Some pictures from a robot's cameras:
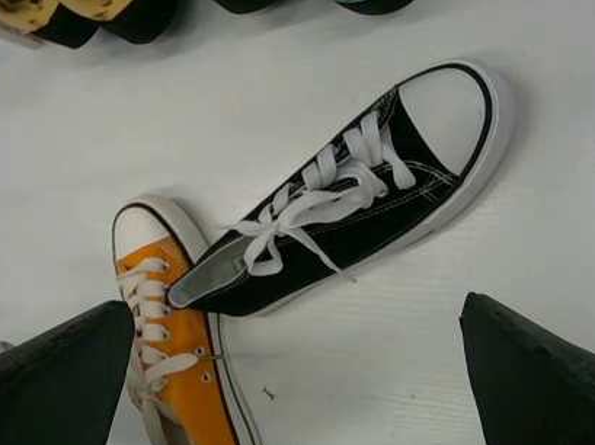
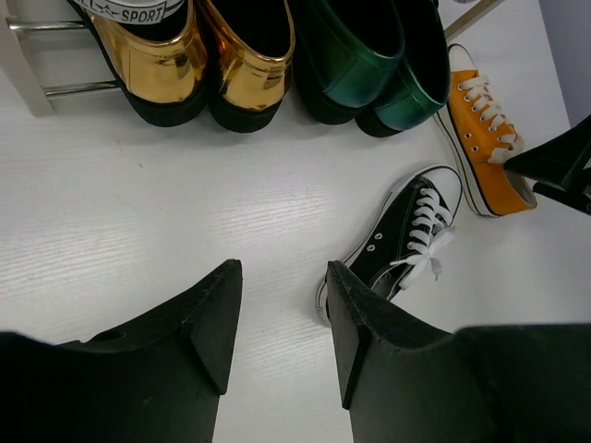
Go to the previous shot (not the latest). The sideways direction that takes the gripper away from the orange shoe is right.
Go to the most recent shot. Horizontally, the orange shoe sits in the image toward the right.
